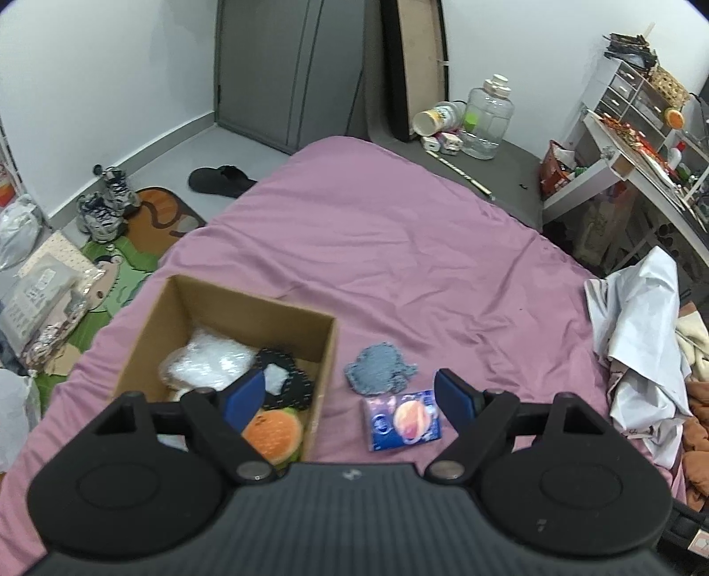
camera range to the burger plush near 273,433:
25cm
camera range to the blue packet near 403,419:
29cm
camera range to the cardboard box near 212,310:
29cm
camera range to the pink bed near 399,247:
44cm
